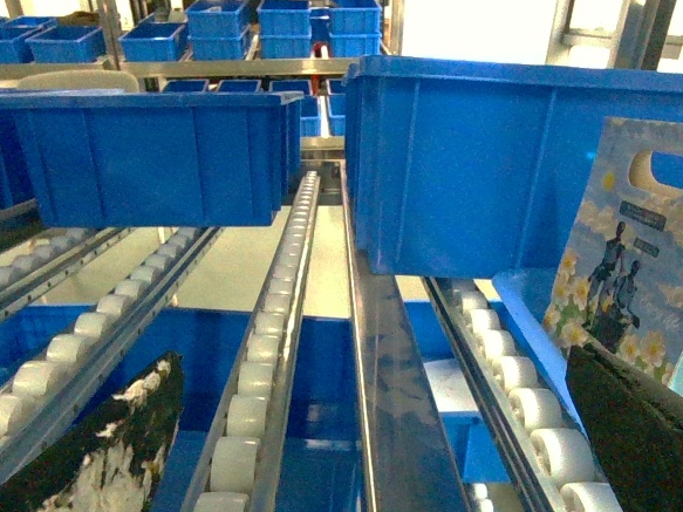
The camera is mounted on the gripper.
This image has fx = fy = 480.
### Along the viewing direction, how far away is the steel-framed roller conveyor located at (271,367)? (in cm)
32.8 cm

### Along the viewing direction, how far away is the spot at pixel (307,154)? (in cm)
114.7 cm

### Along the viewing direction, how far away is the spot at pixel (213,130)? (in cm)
58.1 cm

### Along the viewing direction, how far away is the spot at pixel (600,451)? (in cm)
9.2 cm

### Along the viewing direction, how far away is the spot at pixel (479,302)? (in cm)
41.4 cm

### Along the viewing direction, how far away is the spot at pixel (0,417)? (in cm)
28.6 cm

